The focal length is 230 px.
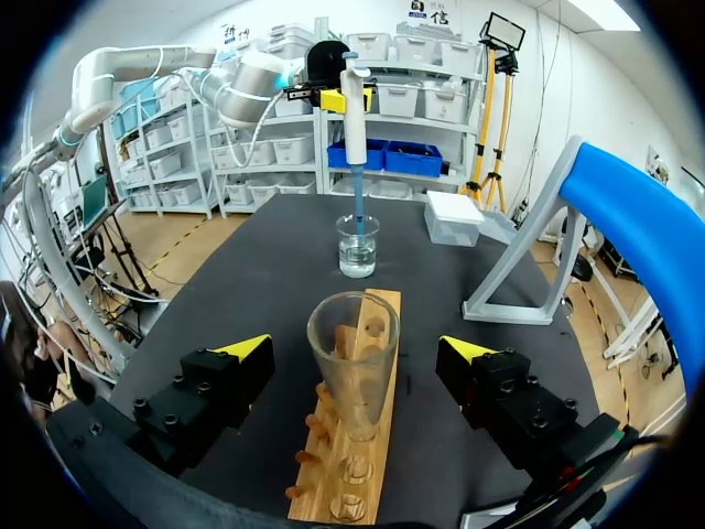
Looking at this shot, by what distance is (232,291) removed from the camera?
0.339 metres

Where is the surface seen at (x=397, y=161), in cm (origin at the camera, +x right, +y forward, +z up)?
(28.2, 153.2, 67.8)

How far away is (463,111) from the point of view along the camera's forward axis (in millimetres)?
1563

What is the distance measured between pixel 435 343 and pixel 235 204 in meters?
2.446

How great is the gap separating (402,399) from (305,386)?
10.7cm

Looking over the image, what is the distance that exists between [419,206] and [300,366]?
495 millimetres

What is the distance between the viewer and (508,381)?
0.199 ft

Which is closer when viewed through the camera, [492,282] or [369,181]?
[492,282]

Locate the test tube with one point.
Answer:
(353, 364)

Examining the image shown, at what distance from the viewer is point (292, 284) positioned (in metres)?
0.357

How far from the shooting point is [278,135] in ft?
6.770

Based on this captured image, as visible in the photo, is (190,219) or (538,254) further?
(190,219)

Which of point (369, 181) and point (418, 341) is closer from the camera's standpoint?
point (418, 341)

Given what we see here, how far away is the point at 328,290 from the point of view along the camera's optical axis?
34.9 centimetres

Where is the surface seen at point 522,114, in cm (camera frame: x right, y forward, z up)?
(158.7, 148.1, 137.5)

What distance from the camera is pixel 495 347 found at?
0.254m

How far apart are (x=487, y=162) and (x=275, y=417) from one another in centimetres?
238.1

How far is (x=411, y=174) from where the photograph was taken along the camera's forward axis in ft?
5.190
